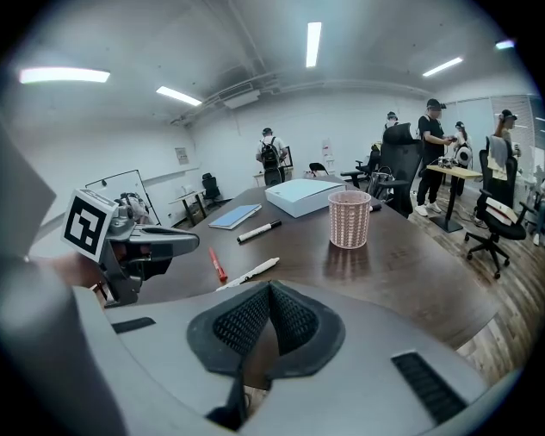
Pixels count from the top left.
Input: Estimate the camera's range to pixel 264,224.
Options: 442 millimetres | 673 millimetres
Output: 442 millimetres
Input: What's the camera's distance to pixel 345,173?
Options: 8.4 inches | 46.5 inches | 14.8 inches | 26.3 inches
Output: 46.5 inches
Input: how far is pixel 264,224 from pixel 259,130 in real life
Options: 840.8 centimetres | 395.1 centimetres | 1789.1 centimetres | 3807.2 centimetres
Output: 395.1 centimetres
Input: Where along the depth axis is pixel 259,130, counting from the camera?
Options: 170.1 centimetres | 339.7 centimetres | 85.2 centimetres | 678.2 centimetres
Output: 339.7 centimetres
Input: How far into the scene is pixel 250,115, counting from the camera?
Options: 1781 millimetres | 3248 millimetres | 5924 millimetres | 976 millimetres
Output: 3248 millimetres
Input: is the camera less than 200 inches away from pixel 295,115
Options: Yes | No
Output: Yes
